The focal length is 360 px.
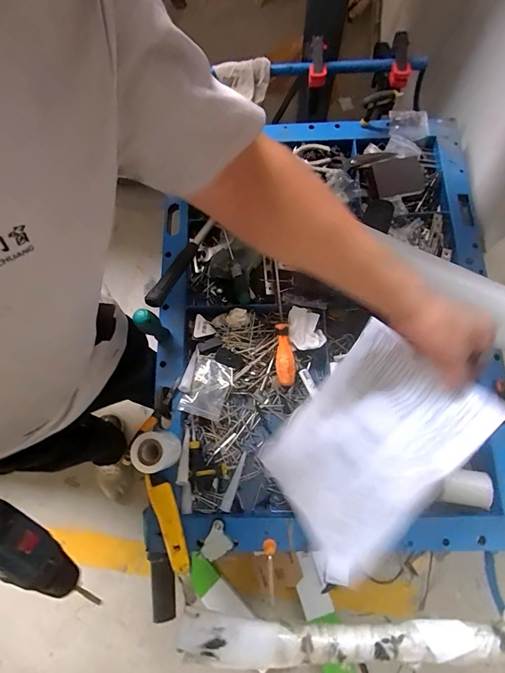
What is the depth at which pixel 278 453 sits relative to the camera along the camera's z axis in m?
0.590

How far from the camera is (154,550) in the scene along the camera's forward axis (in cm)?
95.4

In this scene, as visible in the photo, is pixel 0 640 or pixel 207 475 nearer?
pixel 207 475

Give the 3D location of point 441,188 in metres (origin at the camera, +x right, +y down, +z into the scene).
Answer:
(0.360, -0.282, 0.683)

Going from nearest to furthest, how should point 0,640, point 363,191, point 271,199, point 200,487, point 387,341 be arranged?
point 271,199 < point 387,341 < point 200,487 < point 363,191 < point 0,640

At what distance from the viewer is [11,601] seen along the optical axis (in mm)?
1230

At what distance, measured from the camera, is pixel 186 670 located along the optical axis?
117.1 centimetres

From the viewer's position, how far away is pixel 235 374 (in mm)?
627

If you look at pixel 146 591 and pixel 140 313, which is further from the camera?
pixel 146 591

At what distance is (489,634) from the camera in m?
0.466

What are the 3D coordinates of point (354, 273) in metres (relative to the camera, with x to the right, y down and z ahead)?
(0.109, -0.067, 0.385)

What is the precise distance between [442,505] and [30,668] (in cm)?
142.5

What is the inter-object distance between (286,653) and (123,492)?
36.96 inches

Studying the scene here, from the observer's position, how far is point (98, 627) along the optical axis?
1202mm

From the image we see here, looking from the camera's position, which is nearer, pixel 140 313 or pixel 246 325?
pixel 140 313

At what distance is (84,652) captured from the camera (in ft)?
3.882

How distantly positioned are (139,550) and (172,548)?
0.835 metres

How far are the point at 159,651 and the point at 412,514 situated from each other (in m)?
1.235

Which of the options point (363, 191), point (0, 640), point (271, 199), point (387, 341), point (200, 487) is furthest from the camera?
point (0, 640)

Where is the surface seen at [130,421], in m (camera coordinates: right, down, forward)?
(-0.448, 0.314, 1.320)

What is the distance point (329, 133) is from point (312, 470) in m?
0.655

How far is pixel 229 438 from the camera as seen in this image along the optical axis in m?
0.616

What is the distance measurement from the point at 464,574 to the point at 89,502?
51.78 inches
